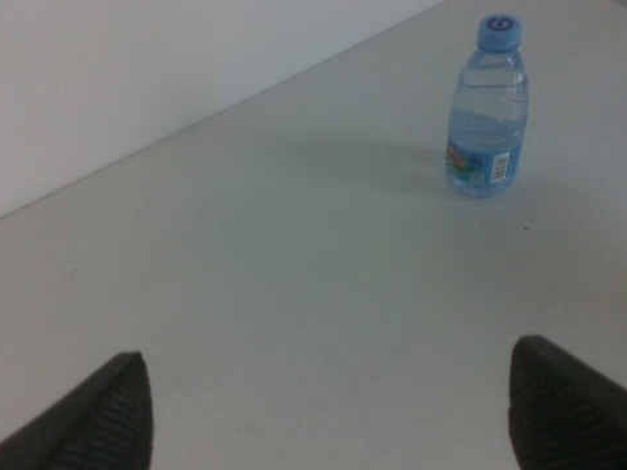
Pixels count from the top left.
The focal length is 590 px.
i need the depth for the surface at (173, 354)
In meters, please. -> 0.472
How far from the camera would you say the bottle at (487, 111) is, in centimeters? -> 47.9
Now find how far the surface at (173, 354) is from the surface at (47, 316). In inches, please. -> 4.9
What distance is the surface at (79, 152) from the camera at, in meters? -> 0.607
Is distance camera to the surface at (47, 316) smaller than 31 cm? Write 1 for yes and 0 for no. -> 0
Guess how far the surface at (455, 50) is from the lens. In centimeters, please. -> 70.8
